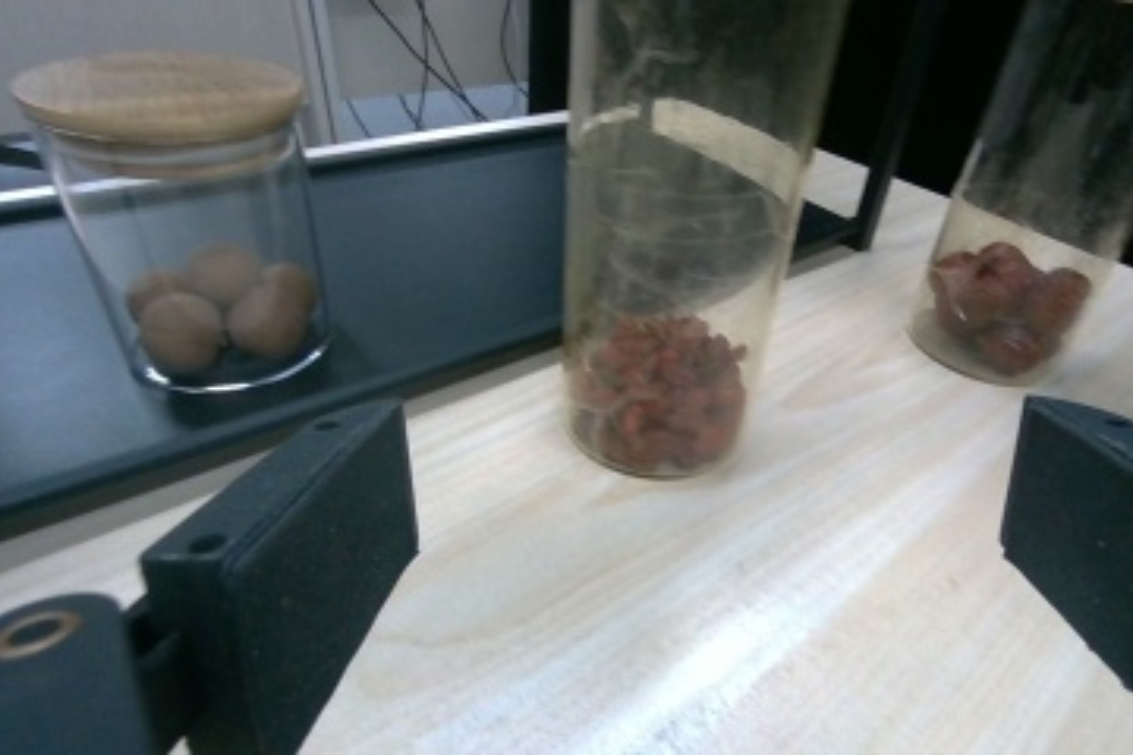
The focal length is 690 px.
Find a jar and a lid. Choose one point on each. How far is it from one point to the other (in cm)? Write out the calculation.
Jar: pixel (165, 133), depth: about 17.0 cm
Lid: pixel (136, 99), depth: about 17.6 cm
Difference across the image: about 1.6 cm
Depth difference = 17.6 - 17.0 = 0.6 cm
Total distance = sqrt(difference across the image^2 + depth difference^2) = sqrt(1.6^2 + 0.6^2) = 1.7 cm
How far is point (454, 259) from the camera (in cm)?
30.6
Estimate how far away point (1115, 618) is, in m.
0.076
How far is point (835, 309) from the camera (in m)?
0.318
